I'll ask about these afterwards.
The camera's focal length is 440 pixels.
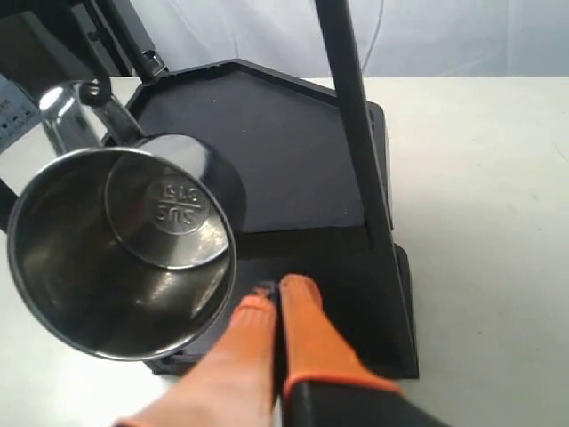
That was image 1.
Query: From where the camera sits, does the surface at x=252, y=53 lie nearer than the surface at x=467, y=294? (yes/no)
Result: No.
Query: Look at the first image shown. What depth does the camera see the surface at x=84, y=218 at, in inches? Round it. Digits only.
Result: 8
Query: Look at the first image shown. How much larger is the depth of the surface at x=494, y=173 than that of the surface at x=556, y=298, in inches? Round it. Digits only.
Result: 5
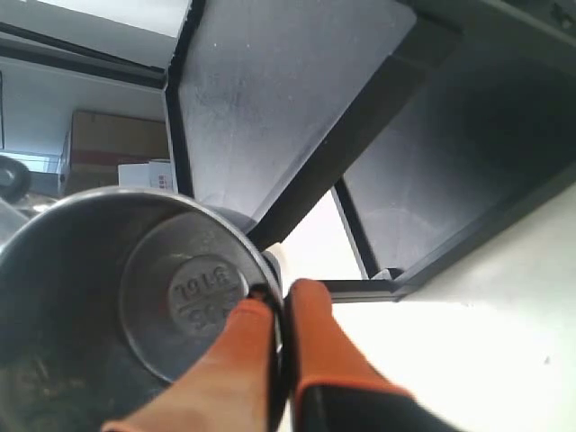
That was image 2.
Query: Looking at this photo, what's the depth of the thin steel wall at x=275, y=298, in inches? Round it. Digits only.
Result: 4
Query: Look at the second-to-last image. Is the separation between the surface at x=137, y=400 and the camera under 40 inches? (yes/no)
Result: Yes.
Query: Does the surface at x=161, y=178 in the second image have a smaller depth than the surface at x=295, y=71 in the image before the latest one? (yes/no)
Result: No.
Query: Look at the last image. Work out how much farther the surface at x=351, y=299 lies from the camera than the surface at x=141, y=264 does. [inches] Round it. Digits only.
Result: 7
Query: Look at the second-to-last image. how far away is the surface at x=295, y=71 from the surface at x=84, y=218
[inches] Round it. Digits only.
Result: 28
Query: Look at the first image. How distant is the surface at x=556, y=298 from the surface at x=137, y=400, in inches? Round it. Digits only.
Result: 14
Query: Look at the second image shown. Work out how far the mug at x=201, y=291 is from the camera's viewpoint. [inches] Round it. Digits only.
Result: 6
